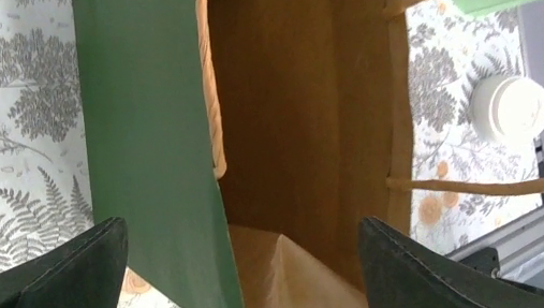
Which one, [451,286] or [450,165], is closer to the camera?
[451,286]

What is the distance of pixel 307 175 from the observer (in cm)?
27.3

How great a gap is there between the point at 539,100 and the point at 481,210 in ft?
0.529

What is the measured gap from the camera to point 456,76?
0.611 metres

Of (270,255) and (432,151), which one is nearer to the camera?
(270,255)

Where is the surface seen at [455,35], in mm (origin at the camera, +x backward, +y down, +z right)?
(-609, -153, 237)

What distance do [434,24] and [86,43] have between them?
43.1 centimetres

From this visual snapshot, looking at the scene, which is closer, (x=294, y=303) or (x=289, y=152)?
(x=294, y=303)

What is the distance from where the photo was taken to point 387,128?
22.1cm

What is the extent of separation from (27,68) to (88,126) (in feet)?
0.221

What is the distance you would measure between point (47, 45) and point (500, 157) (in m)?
0.588

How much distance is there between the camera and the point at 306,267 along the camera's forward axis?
21.4cm

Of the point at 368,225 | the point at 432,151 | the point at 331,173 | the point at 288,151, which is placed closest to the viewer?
the point at 368,225

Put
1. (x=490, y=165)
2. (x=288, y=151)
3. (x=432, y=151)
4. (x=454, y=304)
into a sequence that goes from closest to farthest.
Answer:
(x=454, y=304) < (x=288, y=151) < (x=432, y=151) < (x=490, y=165)

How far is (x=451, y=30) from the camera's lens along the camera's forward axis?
604 millimetres

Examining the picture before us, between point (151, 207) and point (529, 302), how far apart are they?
19.3cm

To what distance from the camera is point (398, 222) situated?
21.9 centimetres

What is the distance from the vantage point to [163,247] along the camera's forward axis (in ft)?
0.762

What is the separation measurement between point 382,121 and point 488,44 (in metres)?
0.503

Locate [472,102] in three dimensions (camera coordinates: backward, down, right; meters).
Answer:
(-0.625, -0.068, 0.266)

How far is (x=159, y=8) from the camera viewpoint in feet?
0.628

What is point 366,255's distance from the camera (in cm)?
13.7

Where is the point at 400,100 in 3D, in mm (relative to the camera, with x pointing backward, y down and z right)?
(-217, -25, 60)
